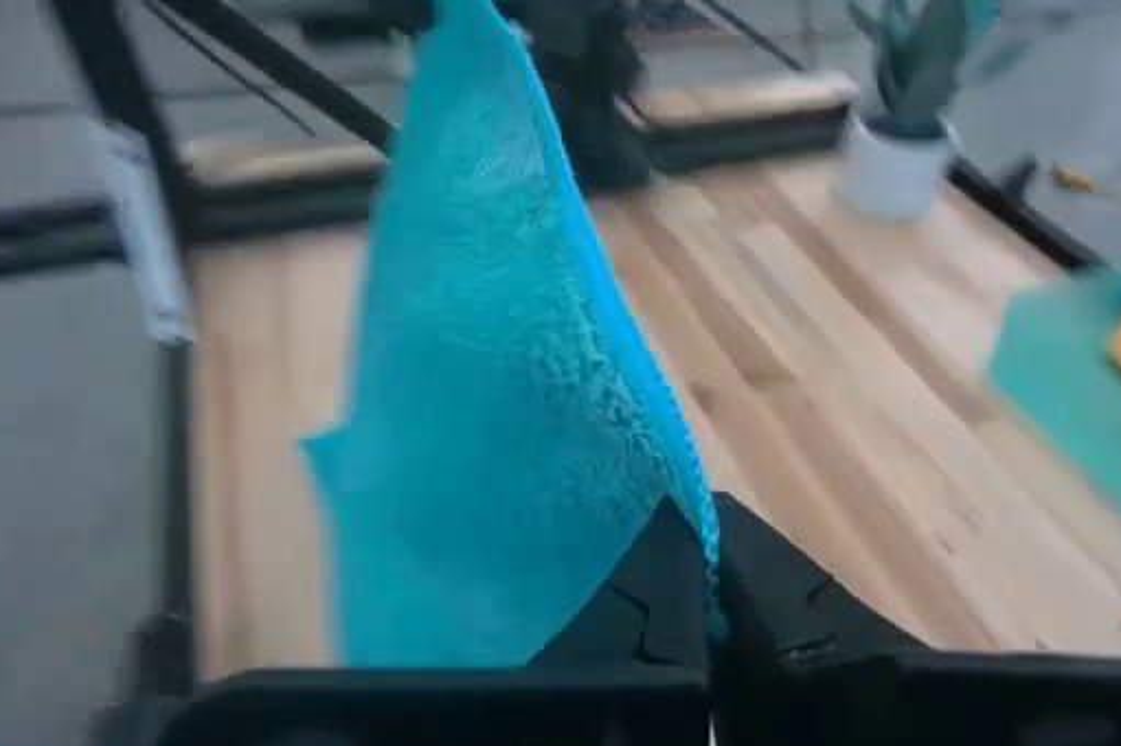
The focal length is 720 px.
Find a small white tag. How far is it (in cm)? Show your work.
Pixel: (123, 154)
Endpoints: (114, 124), (177, 341)
Size in the image = sqrt((177 - 114)^2 + (341 - 124)^2) = 226 px
Physical size ≈ 15.6 cm
Distance from the camera = focal length * physical size / size in the image = 720 * 15.6 / 226 = 49.7 cm
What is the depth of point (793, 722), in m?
0.060
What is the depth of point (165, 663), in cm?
33.5
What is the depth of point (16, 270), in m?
0.553
